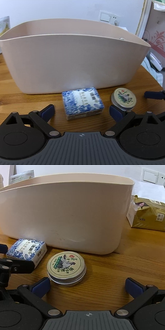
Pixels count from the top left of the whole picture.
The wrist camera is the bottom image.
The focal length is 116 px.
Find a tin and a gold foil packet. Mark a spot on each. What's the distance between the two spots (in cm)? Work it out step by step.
Tin: pixel (66, 268), depth ≈ 14.7 cm
Gold foil packet: pixel (153, 217), depth ≈ 24.2 cm
Difference in the image plane ≈ 21.4 cm
Depth difference = 24.2 − 14.7 = 9.5 cm
Total distance = √(difference in the image plane² + depth difference²) = √(21.4² + 9.5²) = 23.4 cm
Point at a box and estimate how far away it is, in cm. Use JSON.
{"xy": [27, 251], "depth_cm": 16.7}
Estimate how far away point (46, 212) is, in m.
0.145
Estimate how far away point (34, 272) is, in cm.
16.5
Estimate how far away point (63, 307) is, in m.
0.127
